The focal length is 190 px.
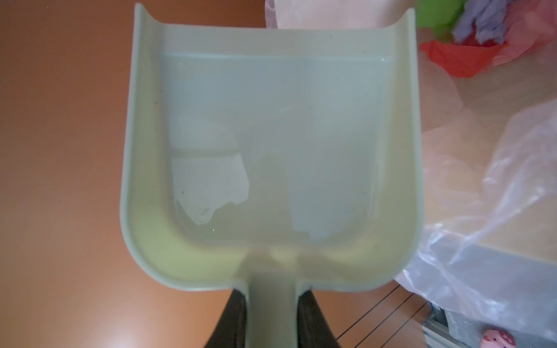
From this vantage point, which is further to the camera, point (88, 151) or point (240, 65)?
point (88, 151)

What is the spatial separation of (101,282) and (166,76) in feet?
1.092

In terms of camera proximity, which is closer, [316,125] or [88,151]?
[316,125]

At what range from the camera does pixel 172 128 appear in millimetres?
102

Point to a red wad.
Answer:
(457, 57)

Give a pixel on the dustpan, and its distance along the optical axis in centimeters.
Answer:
(271, 120), 10.6 centimeters

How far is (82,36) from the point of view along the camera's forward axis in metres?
0.271

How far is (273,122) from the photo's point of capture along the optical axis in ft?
0.349

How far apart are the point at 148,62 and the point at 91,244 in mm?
313

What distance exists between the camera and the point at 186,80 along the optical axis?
101 mm

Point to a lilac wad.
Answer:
(482, 21)

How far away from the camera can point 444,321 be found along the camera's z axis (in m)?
0.394

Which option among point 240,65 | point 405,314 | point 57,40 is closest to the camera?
point 240,65

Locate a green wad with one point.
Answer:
(437,12)

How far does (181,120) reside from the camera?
10.2 cm

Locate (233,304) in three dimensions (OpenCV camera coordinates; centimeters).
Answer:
(-1.5, 4.8, 7.5)

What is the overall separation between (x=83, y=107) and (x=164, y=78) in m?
0.278

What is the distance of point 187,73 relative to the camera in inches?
3.97

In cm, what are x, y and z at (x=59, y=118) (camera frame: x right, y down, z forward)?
(-29.1, -6.7, 26.6)

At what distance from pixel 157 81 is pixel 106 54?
0.933ft

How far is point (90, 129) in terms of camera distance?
0.278m
